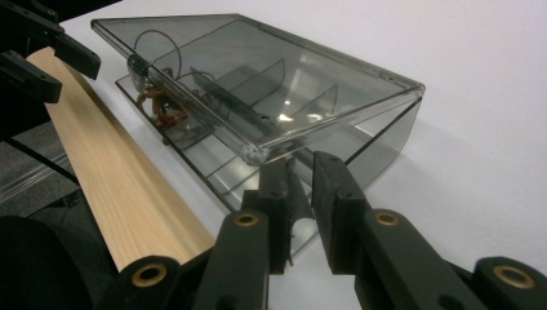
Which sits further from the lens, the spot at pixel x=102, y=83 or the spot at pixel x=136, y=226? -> The spot at pixel x=102, y=83.
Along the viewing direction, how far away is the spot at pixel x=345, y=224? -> 74 millimetres.
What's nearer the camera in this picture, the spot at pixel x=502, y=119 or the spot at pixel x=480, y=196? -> The spot at pixel x=480, y=196.
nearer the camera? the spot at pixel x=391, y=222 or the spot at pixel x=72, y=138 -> The spot at pixel x=391, y=222.
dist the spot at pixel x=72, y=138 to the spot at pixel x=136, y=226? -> 147 millimetres.
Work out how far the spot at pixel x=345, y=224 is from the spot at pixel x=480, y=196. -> 140 millimetres.
